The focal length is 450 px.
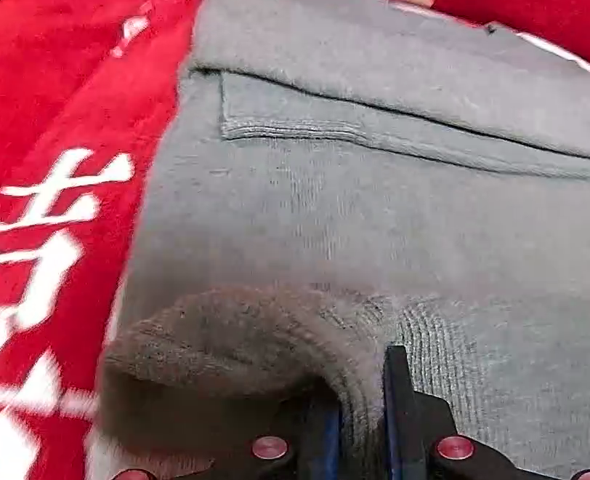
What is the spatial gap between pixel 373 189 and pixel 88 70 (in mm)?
249

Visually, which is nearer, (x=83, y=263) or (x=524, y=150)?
(x=83, y=263)

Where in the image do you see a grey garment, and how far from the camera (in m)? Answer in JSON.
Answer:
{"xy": [433, 221], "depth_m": 0.215}

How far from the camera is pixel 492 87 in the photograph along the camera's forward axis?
0.919ft

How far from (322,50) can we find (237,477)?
270mm

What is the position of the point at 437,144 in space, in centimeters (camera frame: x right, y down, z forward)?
(7.8, -5.4, 23.6)

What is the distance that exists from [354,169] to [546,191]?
4.78 inches

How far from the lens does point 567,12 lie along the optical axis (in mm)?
388

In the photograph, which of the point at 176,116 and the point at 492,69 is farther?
the point at 492,69

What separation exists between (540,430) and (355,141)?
16.7cm

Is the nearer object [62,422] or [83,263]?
[62,422]

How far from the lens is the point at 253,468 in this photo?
71 millimetres

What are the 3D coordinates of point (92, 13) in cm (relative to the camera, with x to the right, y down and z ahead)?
(-20.0, -21.0, 35.6)

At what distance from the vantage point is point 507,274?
0.203 meters

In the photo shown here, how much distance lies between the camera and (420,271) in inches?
7.77

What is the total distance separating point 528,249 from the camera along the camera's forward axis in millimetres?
213

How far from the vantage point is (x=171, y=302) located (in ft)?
0.569

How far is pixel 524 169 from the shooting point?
240mm
